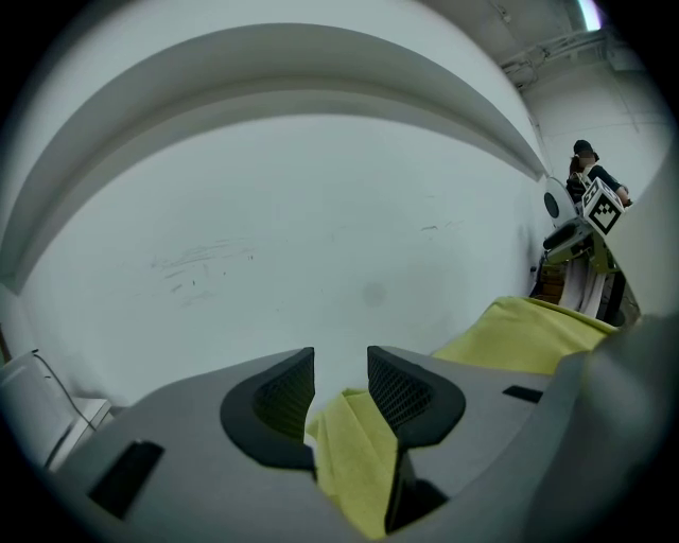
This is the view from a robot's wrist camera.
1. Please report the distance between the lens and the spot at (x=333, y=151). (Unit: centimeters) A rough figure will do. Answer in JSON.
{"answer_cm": 32}
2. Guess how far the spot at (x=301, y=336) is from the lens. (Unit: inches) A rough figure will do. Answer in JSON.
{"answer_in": 14}
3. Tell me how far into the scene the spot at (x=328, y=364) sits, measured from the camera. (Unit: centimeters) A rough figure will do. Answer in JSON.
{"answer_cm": 38}
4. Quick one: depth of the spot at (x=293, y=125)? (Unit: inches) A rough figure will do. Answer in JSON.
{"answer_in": 11}
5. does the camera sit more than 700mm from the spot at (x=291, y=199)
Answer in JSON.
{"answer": false}
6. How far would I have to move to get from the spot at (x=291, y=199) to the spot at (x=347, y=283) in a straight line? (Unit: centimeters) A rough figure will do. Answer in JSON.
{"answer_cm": 22}
